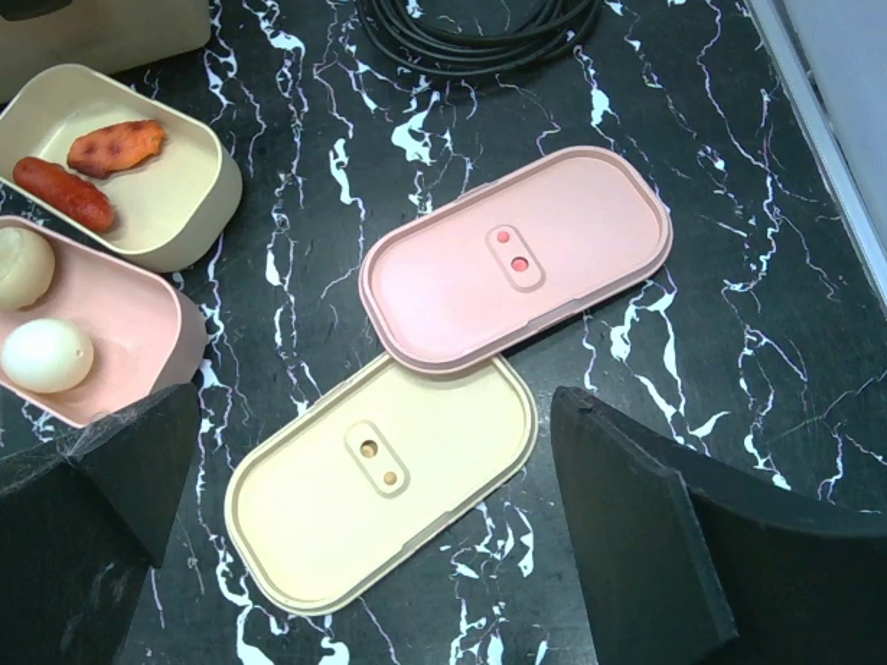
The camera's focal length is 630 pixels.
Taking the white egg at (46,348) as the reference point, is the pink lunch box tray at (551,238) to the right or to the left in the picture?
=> right
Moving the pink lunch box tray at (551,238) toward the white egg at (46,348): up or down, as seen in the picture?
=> down
